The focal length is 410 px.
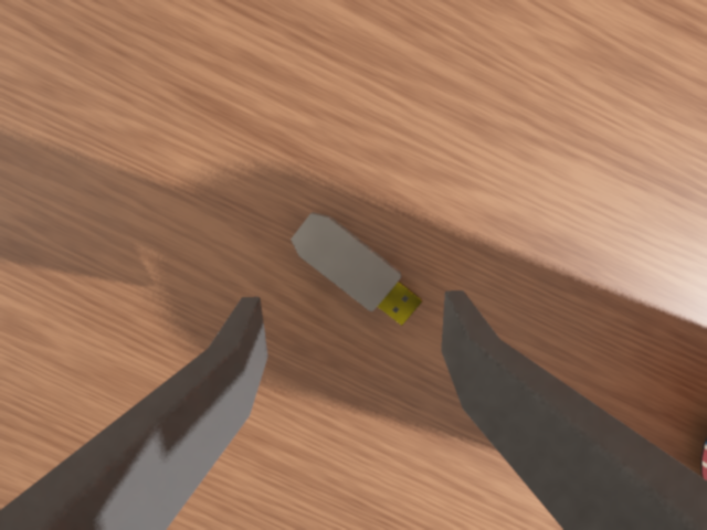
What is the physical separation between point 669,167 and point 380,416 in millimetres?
138

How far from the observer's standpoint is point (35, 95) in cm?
14.9

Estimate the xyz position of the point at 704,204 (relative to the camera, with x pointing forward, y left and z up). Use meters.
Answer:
(0.145, -0.123, 0.021)

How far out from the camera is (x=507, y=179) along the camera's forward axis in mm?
146

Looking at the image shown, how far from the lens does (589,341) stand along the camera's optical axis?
155 millimetres

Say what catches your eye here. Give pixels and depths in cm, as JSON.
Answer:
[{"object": "plug", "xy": [355, 267], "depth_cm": 14.7}]

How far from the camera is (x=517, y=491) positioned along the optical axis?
16.7 centimetres

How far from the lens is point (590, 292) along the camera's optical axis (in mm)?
152

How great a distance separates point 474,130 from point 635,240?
0.230ft

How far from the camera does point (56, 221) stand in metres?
0.156

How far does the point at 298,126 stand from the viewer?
14.6 centimetres

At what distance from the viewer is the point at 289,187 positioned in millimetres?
150

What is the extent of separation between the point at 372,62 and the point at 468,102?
36 millimetres

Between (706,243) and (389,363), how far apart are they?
0.398ft

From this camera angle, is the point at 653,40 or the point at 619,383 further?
the point at 619,383

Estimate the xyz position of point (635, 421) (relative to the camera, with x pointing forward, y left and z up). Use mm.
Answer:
(159, -109, -60)

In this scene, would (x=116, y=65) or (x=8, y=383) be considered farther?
(x=8, y=383)
